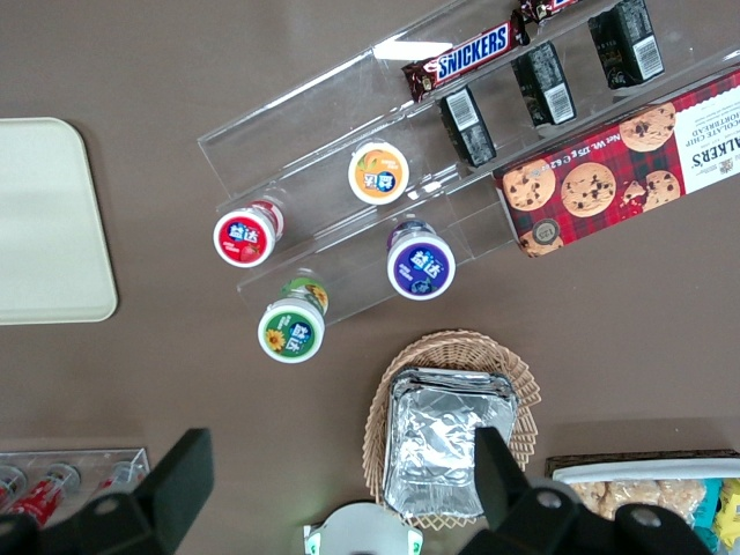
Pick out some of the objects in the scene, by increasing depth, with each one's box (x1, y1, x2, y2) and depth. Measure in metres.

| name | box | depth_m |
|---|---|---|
| chocolate bar | [512, 42, 576, 126] | 0.400 |
| chocolate bar | [439, 87, 496, 168] | 0.408 |
| chocolate bar | [402, 15, 528, 102] | 0.438 |
| clear plastic bin | [199, 0, 616, 199] | 0.530 |
| clear acrylic rack | [199, 0, 739, 325] | 0.546 |
| clear plastic bin | [238, 194, 473, 326] | 0.549 |
| silver foil package | [383, 369, 518, 518] | 0.563 |
| wicker basket | [363, 331, 541, 530] | 0.612 |
| white electronic device | [304, 502, 423, 555] | 0.646 |

